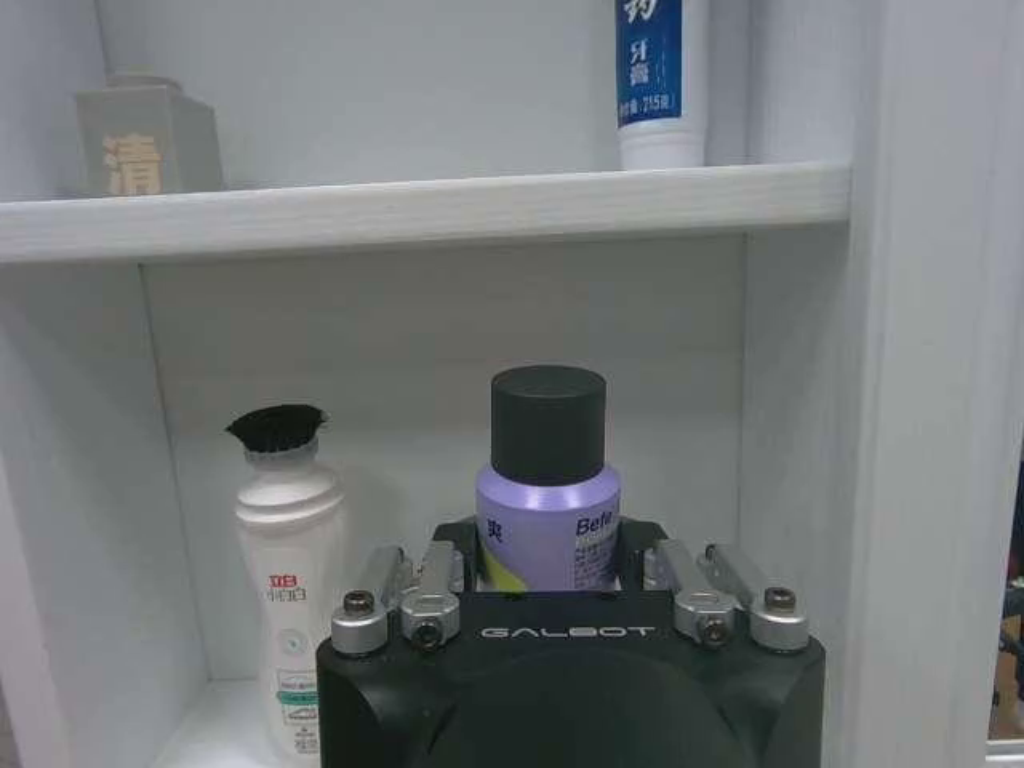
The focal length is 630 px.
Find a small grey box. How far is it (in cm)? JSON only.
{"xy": [148, 135], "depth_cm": 22.4}
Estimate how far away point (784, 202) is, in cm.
19.0
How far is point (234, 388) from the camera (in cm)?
28.3
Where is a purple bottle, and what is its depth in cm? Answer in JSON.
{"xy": [546, 492], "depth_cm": 17.3}
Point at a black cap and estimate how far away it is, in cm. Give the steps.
Location: (282, 428)
Endpoints: (226, 428), (317, 428)
Span in the image = 317 - 226 = 91 px
True span: about 3.4 cm
Distance = focal length * true span / span in the image = 630 * 3.4 / 91 = 23.5 cm
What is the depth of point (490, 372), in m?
0.285
